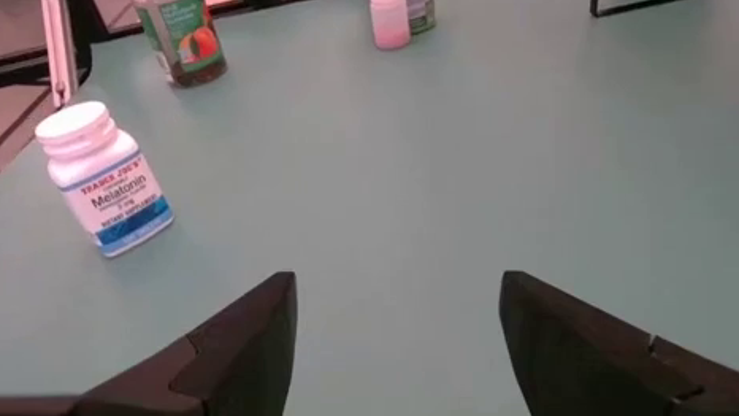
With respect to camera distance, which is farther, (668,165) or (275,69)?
(275,69)

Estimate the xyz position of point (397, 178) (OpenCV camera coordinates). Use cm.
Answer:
(1.7, -1.8, 32.1)

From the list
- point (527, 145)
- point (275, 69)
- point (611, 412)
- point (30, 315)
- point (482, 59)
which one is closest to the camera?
point (611, 412)

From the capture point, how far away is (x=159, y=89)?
0.505m

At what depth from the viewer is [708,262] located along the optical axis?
232mm

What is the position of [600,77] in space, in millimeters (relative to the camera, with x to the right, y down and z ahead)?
(166, -95, 376)

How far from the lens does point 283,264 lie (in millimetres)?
277

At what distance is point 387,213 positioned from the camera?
0.973ft

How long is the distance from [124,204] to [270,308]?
24.8 cm

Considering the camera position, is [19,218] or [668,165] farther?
[19,218]

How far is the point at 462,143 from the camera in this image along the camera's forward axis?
33.9 centimetres

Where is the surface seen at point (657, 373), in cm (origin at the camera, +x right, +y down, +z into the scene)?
(3.5, 2.0, 6.4)

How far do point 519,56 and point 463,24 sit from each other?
0.306 ft

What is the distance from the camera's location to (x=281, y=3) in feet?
2.084

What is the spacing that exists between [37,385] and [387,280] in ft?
0.578

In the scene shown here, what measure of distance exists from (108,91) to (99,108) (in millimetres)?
280

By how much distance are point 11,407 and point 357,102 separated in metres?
0.388

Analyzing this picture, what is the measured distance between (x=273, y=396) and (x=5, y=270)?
31.1 centimetres

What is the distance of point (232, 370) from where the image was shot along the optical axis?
65 mm

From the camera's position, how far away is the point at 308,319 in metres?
0.245

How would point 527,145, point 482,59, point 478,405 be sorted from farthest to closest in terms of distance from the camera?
point 482,59, point 527,145, point 478,405

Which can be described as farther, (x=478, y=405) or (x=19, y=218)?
(x=19, y=218)

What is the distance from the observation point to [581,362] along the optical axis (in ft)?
0.252
